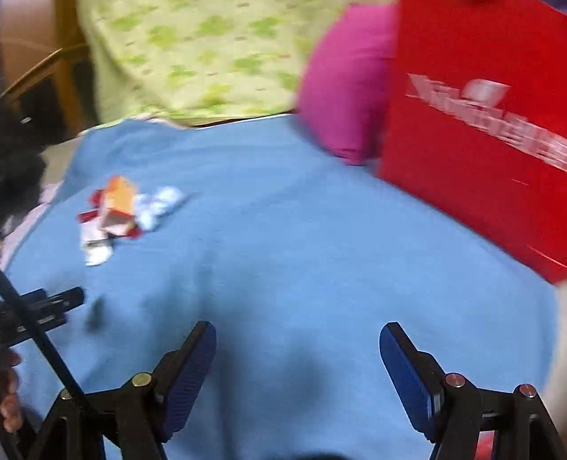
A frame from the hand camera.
Question: How much distance separates the camera from the surface at column 400, row 368? A rough figure will do.
Answer: 8 centimetres

Question: Please give distance of the surface at column 127, row 252 from the surface at column 302, row 350. A rough figure will do.
Answer: 29 centimetres

Question: Estimate the distance from the camera to the surface at column 302, row 350. A rough figure will do.
Answer: 23 centimetres

Question: i need the depth for the surface at column 486, row 135
A rough figure will do.
Answer: 23 centimetres

